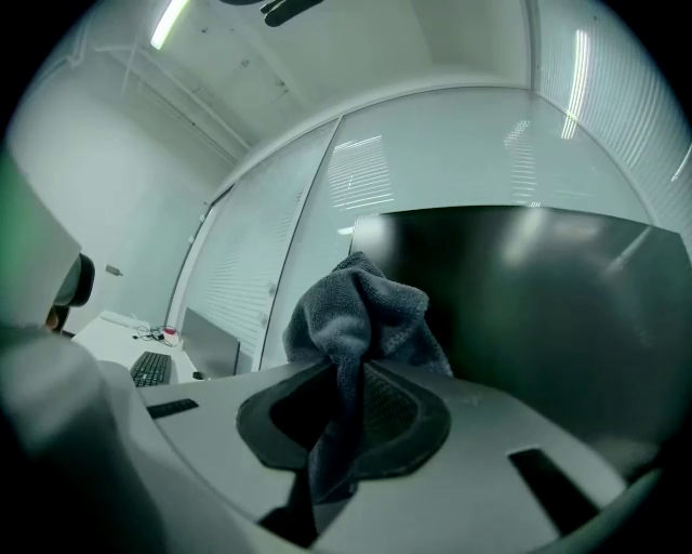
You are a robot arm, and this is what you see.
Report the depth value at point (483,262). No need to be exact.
~11 centimeters

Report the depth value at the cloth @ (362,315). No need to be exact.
~10 centimeters

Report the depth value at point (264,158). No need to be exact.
~127 centimeters

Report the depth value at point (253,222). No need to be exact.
~77 centimeters

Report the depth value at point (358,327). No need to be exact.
~10 centimeters

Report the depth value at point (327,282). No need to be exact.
~11 centimeters

